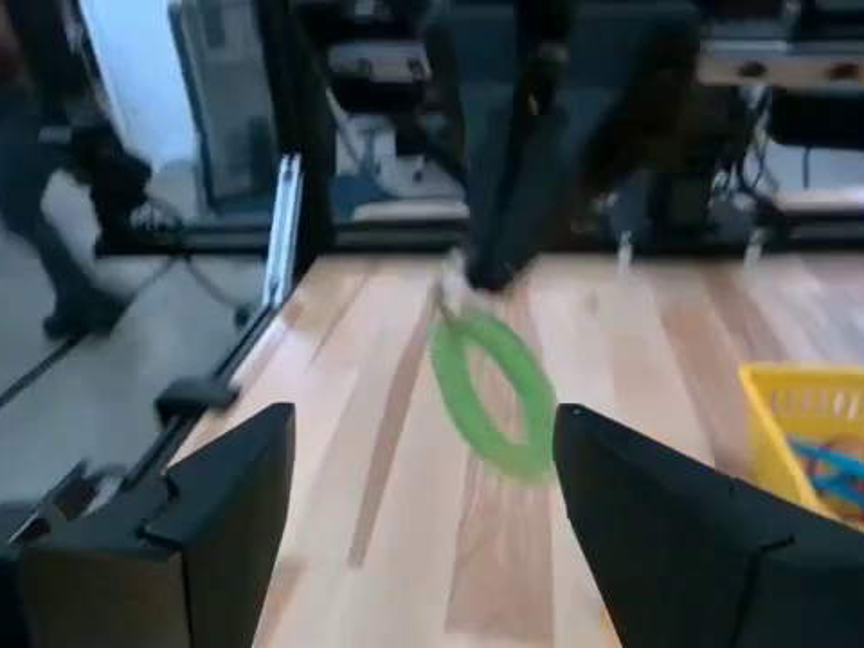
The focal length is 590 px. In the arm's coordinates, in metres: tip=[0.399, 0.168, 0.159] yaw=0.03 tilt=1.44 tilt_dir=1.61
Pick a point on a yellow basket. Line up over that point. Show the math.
Yellow basket: at (814, 404)
Going straight down, the gripper lands: below the picture
Gap right in the picture ≈ 0.204 m
Gap up in the picture ≈ 0.156 m
Picture right, in the arm's axes = (cos(yaw), sin(yaw)) = (cos(0.03), sin(0.03)) = (1.000, 0.030)
Picture up, in the arm's axes = (-sin(yaw), cos(yaw)) = (-0.030, 1.000)
Move = gap right × picture right + gap up × picture up = 0.204 × (1.000, 0.030) + 0.156 × (-0.030, 1.000) = (0.199, 0.162) m
Target = tip + move = (0.399, 0.168) + (0.199, 0.162) = (0.598, 0.330) m
Length of the move = √(0.199² + 0.162²) = 0.257 m
Lined up before moving (within 0.02 m)? 0.257 ≥ 0.02, so no
